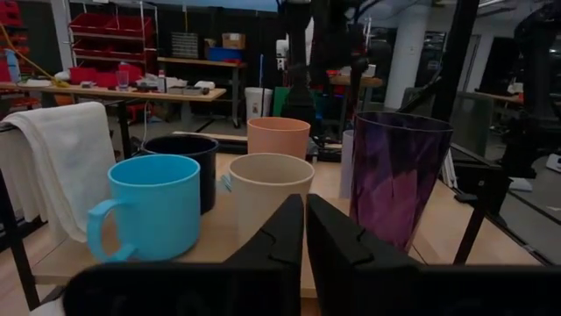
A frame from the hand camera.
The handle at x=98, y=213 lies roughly 20.4 cm from the fingertips.
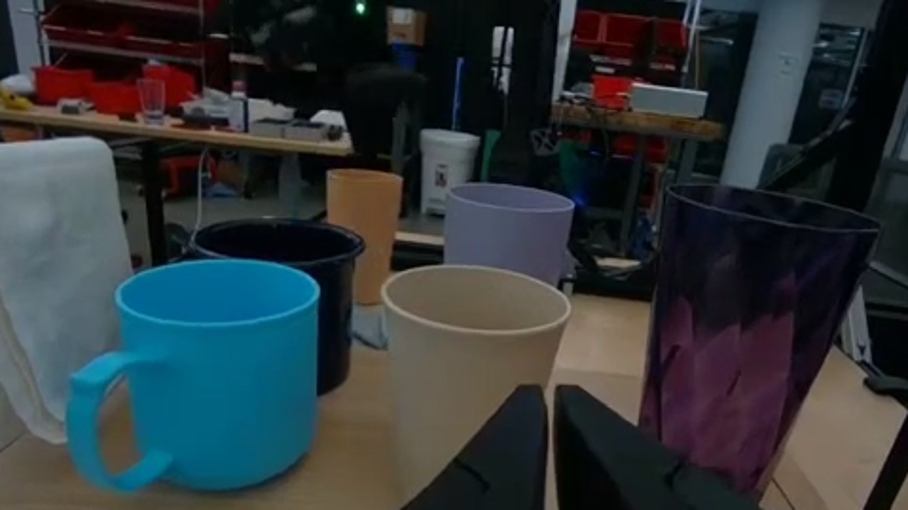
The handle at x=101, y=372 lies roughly 20.2 cm from the fingertips.
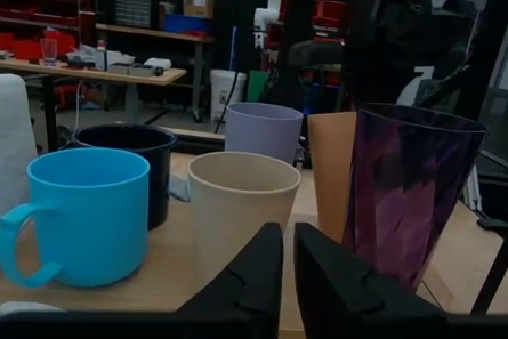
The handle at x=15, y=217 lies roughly 20.3 cm from the fingertips.
